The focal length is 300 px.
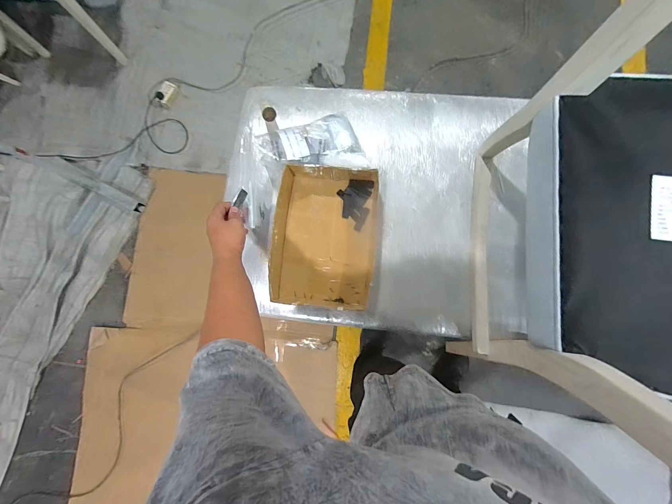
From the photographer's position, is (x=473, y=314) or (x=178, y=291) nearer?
(x=473, y=314)

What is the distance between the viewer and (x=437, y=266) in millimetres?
691

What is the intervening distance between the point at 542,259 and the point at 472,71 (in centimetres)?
152.0

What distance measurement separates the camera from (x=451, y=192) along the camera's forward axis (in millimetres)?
707

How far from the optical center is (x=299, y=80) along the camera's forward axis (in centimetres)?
158.1

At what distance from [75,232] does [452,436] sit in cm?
180.4

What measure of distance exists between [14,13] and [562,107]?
251.7cm

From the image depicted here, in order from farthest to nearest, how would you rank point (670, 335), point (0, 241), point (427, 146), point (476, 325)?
1. point (0, 241)
2. point (427, 146)
3. point (476, 325)
4. point (670, 335)

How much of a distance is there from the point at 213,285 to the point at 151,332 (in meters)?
1.281

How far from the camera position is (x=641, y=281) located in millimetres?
432

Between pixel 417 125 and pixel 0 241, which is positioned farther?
pixel 0 241

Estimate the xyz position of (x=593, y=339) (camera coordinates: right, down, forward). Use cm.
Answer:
(36.9, 12.5, 42.3)

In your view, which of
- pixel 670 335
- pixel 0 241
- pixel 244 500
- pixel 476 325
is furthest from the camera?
pixel 0 241

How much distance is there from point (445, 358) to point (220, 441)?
1.197 meters

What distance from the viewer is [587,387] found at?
35.6 centimetres

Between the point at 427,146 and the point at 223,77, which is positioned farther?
the point at 223,77

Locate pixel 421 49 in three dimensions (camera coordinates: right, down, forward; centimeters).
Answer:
(46.1, -109.2, 159.5)

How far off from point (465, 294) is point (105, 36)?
210.4 cm

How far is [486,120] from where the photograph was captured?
2.420 ft

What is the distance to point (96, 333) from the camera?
4.754 ft

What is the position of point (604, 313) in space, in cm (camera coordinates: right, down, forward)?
(39.1, 8.9, 43.1)

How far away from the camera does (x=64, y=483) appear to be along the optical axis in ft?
4.897

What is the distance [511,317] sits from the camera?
0.657m
